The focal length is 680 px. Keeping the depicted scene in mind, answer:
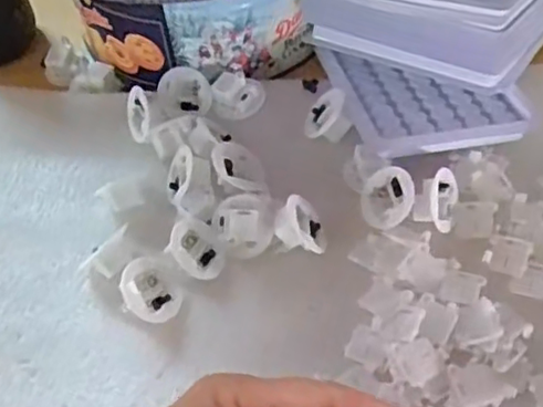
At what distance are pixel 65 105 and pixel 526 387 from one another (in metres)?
0.308

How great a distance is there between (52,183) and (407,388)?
0.748 ft

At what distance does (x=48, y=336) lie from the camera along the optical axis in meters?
0.337

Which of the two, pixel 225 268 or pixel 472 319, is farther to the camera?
pixel 225 268

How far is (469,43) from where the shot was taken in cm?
34.9

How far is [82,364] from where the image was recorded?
32.8 centimetres

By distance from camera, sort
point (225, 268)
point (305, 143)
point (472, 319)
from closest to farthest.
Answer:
point (472, 319) < point (225, 268) < point (305, 143)

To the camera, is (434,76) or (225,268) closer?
(225,268)

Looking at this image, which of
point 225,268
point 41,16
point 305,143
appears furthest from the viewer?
point 41,16

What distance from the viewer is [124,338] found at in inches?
13.18

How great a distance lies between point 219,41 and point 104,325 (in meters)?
0.182

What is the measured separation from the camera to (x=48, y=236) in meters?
0.374

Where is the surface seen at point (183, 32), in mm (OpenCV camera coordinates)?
(-53, -102, 408)

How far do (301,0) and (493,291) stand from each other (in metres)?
0.205

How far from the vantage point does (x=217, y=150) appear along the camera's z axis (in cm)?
37.3

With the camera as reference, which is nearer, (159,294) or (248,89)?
(159,294)

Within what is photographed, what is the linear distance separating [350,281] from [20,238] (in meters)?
0.179

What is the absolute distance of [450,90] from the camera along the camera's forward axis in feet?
1.296

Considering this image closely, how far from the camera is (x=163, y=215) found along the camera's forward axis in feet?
1.235

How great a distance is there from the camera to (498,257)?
1.116ft

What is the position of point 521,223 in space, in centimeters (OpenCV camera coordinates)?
(12.9, 1.1, 35.0)

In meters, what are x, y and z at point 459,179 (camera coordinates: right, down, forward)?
(0.102, -0.013, 0.368)

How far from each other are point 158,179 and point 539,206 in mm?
207
